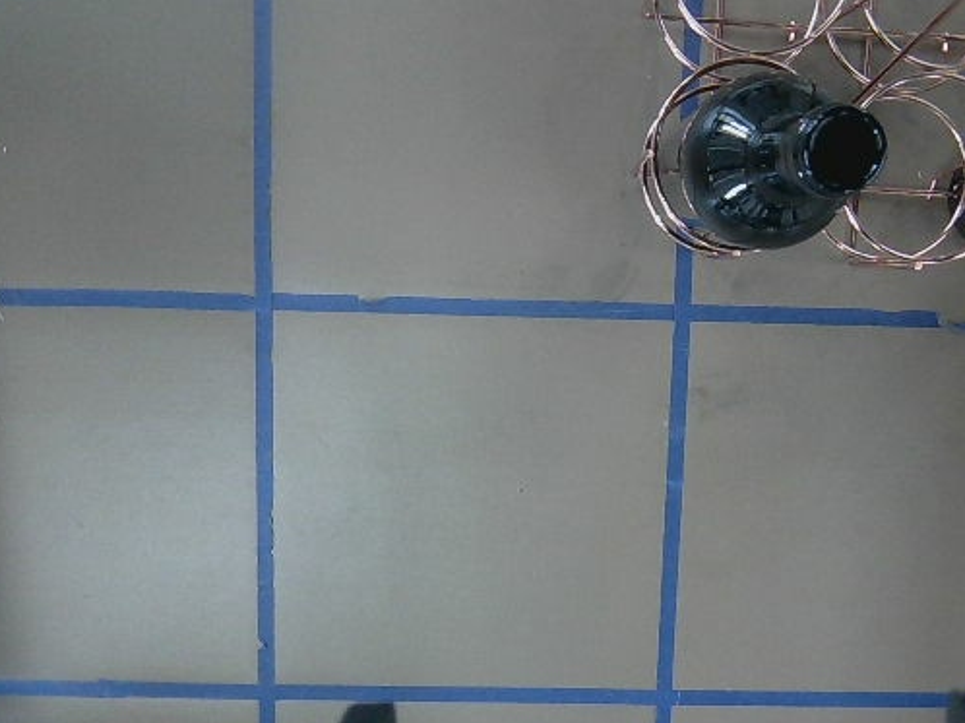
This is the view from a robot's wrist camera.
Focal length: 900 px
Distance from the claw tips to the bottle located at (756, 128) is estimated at 24.7 cm.
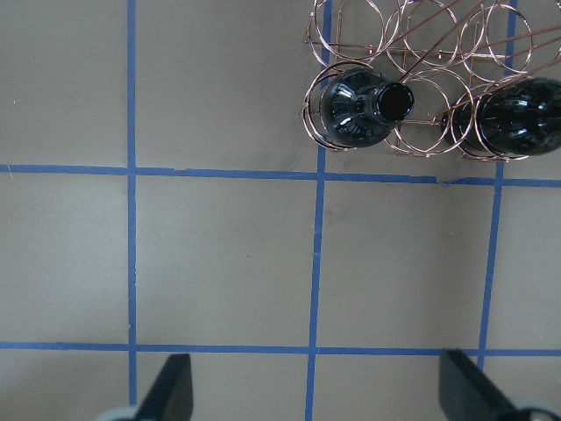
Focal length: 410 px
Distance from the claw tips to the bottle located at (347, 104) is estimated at 24.3 cm.
